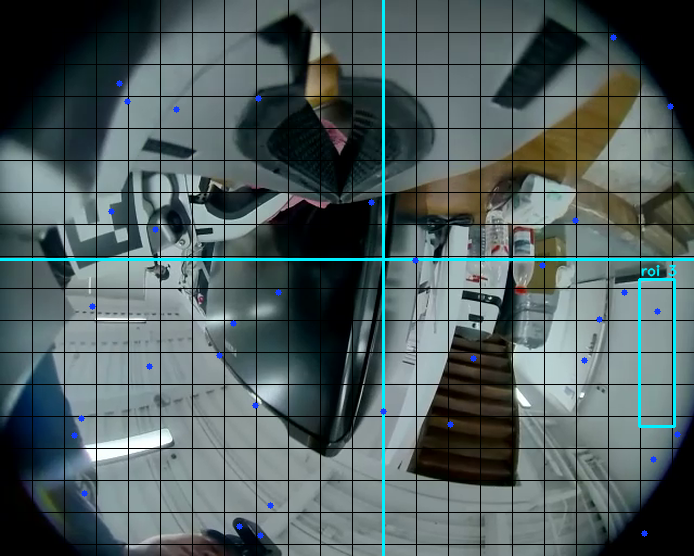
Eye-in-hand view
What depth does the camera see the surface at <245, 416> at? About 1.60 metres.
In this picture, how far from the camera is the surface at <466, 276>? Close to 1.31 metres.
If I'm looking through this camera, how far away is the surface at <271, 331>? That's 0.20 metres.
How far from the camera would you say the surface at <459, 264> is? It's about 1.01 metres away.
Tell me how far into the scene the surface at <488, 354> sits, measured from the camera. It's about 2.02 metres away.
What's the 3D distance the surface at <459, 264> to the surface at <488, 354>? The distance is about 2.25 metres.
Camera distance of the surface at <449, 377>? That's 1.94 metres.
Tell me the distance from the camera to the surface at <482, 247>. I'd estimate 1.18 metres.
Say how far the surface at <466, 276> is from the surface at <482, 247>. approx 0.30 metres
